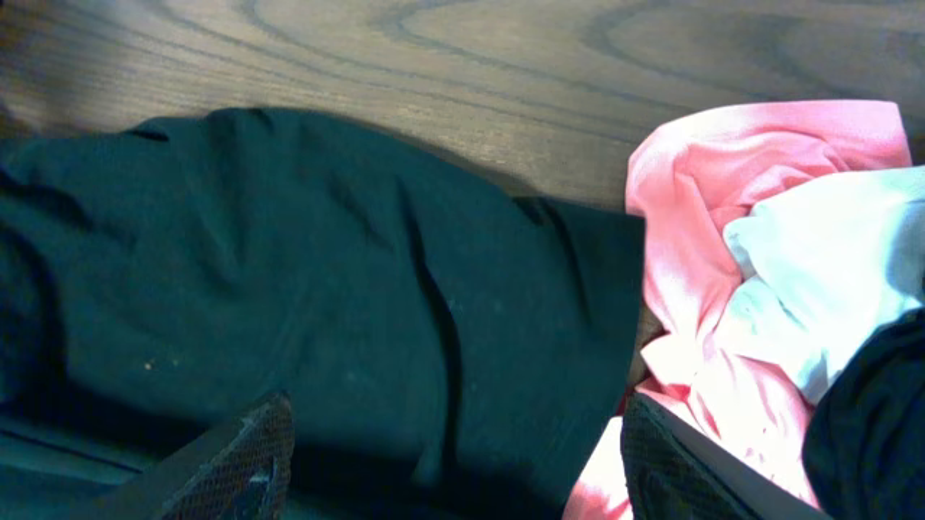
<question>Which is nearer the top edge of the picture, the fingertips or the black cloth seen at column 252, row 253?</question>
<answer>The black cloth seen at column 252, row 253 is nearer the top of the picture than the fingertips.</answer>
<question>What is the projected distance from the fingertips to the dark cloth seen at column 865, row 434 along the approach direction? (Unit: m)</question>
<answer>Still 0.069 m.</answer>
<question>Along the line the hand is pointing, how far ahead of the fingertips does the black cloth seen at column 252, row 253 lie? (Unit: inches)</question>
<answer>Roughly 7.4 in.</answer>
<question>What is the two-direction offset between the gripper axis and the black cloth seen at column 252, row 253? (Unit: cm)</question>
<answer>Go 12.7 cm to the left and 4.5 cm down.</answer>
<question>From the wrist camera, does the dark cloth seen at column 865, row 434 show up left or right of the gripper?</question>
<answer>The answer is right.</answer>
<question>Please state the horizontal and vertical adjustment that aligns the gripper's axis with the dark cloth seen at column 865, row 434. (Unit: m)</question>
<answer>The sideways and vertical offset from the gripper's axis to the dark cloth seen at column 865, row 434 is 0.162 m to the right and 0.070 m down.</answer>
